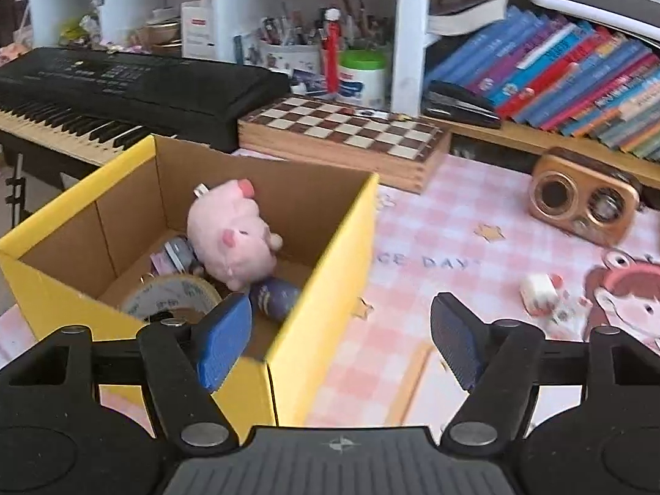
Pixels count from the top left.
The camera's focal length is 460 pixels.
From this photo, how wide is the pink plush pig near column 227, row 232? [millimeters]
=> 64
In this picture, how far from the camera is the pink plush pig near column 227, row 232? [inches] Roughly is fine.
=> 14
